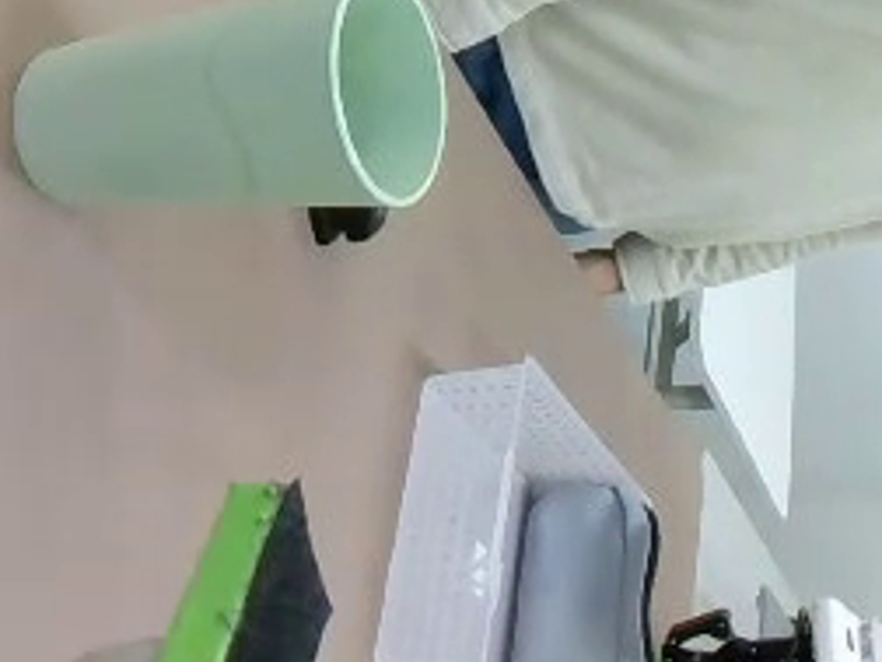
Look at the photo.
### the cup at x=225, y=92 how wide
~73 millimetres

